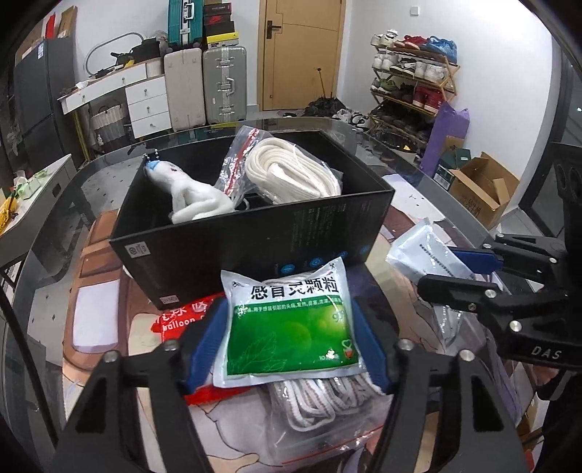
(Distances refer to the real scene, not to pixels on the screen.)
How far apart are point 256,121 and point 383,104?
1598mm

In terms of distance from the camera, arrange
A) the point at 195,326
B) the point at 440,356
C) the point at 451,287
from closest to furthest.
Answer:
the point at 440,356
the point at 195,326
the point at 451,287

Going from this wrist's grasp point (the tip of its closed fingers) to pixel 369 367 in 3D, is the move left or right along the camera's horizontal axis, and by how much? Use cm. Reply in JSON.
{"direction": "right", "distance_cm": 3.3}

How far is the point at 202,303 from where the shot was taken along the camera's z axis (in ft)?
0.413

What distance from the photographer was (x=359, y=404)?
0.094 metres

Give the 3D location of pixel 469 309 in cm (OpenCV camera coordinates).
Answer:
(10.4, 3.9, 9.4)

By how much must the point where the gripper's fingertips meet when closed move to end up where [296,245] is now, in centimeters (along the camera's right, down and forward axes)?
(0.4, -3.3, 0.8)

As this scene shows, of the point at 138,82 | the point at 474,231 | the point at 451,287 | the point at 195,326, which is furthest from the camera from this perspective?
the point at 138,82

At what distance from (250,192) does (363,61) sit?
248.9cm

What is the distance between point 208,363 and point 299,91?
2641 millimetres

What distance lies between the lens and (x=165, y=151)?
169mm

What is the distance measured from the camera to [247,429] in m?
0.094

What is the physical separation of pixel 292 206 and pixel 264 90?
8.015 ft

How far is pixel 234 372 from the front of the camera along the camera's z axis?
0.097 meters

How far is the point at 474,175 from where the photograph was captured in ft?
3.213

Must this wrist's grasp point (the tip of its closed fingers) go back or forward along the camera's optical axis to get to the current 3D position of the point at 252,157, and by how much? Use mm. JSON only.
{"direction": "forward", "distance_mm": 45}

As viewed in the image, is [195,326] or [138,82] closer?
[195,326]

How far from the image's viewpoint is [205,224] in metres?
0.104

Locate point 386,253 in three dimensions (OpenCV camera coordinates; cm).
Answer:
(9.2, 1.1, 19.8)

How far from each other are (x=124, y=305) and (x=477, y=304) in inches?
9.69

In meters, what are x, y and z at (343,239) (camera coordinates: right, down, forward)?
(0.037, -0.001, 0.152)

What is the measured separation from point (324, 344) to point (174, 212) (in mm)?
135

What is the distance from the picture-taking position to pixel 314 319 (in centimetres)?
11.5

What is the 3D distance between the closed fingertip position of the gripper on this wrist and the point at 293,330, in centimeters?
2.3

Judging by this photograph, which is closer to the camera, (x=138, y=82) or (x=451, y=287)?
(x=451, y=287)

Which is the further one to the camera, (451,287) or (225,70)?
(225,70)

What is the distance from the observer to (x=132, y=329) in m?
0.128
